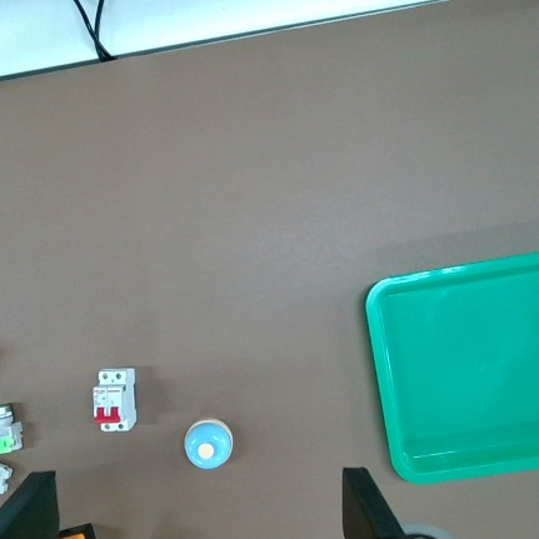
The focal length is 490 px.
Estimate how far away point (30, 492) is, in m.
0.133
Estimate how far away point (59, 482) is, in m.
0.672
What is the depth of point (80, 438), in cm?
66.9
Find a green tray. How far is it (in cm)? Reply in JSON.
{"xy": [502, 355], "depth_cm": 62.3}
